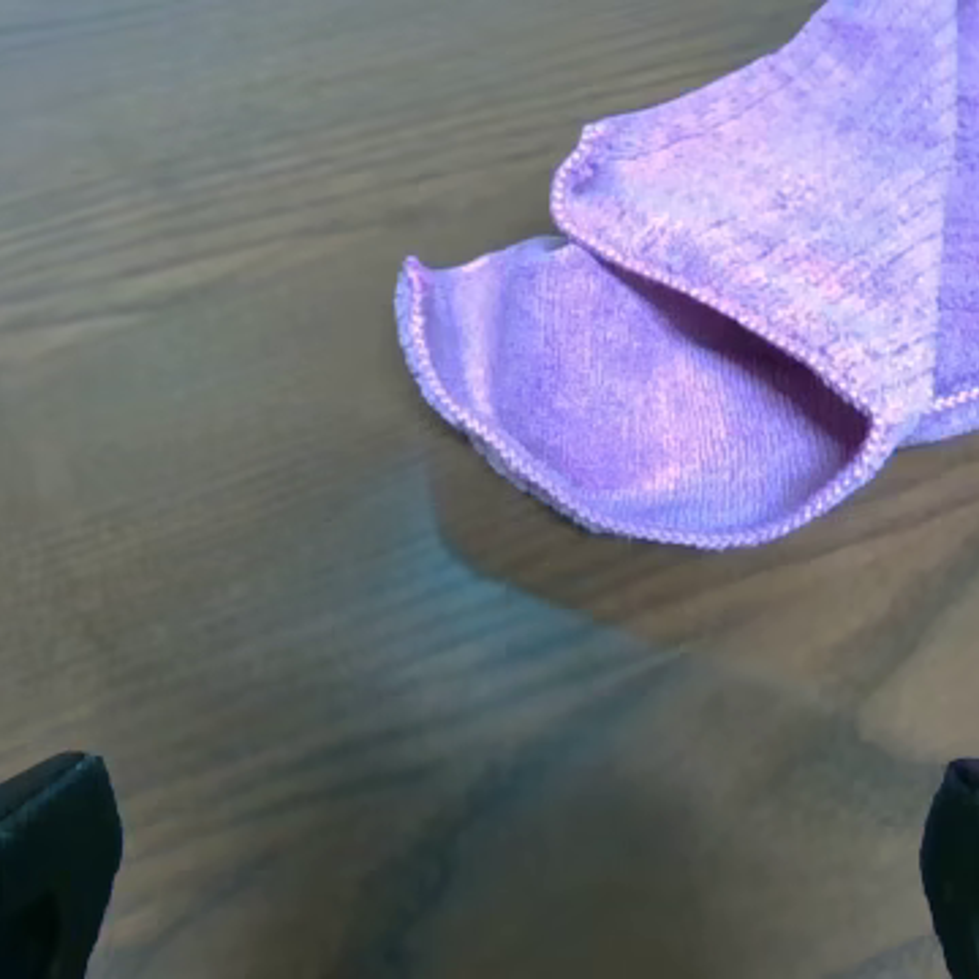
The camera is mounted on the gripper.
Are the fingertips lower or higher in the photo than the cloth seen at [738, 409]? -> Lower.
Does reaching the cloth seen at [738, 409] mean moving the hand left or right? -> Right.
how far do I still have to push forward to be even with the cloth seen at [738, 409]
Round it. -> 16 centimeters.
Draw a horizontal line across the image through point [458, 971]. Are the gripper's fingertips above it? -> Yes.
